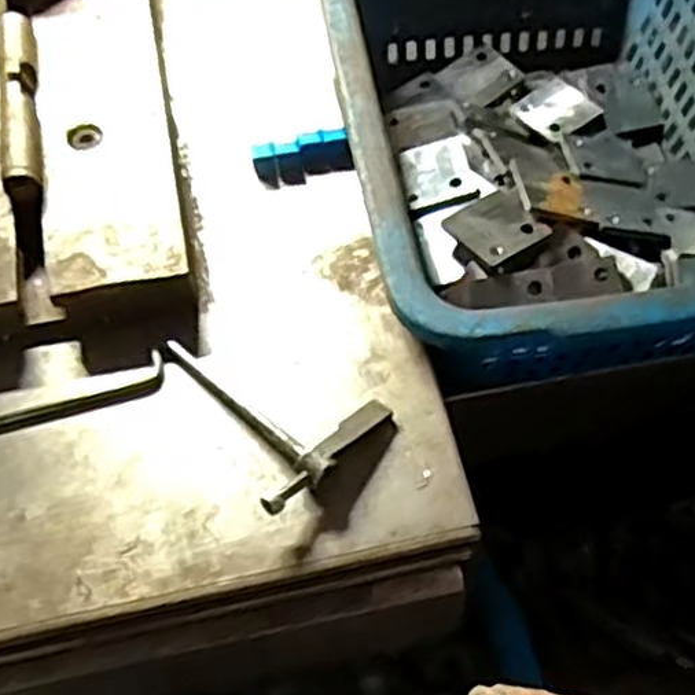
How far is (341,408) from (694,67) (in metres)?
0.346

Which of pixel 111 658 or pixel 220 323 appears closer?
pixel 111 658

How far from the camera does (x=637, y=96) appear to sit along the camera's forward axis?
24.40 inches

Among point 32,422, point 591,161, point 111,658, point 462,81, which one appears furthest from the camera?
point 462,81

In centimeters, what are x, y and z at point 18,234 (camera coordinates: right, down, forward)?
(-15.1, -5.0, 43.5)

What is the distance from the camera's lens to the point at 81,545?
0.372m

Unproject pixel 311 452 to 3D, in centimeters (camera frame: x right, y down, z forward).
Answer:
(-1.5, 4.5, 37.2)

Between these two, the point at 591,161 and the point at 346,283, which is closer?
the point at 346,283

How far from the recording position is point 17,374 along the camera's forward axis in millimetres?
421

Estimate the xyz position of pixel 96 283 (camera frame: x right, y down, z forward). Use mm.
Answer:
(-112, -27, 418)

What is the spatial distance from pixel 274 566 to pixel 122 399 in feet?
0.356

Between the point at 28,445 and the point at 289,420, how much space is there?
0.377 feet

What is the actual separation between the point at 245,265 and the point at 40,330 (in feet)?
0.328

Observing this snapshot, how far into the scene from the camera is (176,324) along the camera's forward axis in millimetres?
422

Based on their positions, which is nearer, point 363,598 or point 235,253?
point 363,598

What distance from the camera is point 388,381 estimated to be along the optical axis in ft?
1.337

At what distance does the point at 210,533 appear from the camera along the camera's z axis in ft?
1.215

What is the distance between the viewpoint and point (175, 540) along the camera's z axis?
0.370m

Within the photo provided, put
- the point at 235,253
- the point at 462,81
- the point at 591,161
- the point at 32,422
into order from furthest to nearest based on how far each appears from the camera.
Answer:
the point at 462,81 > the point at 591,161 > the point at 235,253 > the point at 32,422

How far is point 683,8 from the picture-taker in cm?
57.0

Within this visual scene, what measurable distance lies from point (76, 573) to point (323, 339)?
0.151 meters

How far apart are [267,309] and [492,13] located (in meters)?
0.314

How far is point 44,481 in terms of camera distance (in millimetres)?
390
